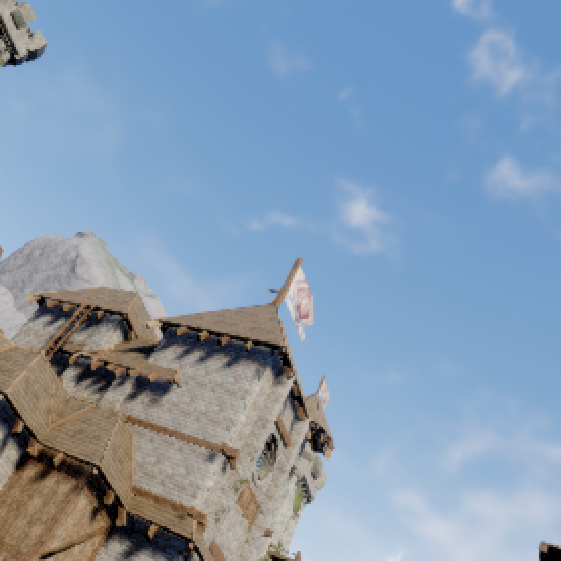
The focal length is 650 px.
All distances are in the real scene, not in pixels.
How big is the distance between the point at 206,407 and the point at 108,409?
4.24 meters

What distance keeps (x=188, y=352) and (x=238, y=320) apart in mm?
3395

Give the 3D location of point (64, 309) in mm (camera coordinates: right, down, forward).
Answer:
(-12036, 1620, 34843)

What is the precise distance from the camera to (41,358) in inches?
1058

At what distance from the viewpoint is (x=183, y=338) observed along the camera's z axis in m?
32.4

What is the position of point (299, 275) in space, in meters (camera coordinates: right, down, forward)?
(0.80, -0.49, 39.49)

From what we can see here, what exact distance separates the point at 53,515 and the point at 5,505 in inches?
86.9

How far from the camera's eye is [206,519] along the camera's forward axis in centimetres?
2561

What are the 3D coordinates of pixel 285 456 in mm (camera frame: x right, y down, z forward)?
(-133, 7883, 32091)

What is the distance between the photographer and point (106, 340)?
33174mm

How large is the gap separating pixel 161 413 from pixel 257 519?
237 inches

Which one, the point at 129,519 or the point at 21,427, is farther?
the point at 129,519

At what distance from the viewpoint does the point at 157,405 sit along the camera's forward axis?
29703mm

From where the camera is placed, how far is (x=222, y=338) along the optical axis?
30938mm

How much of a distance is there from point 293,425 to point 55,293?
15.2 metres

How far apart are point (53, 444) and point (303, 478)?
5023 centimetres

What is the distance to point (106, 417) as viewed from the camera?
2746 cm

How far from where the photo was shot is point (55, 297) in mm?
35983

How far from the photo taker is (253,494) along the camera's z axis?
2970cm
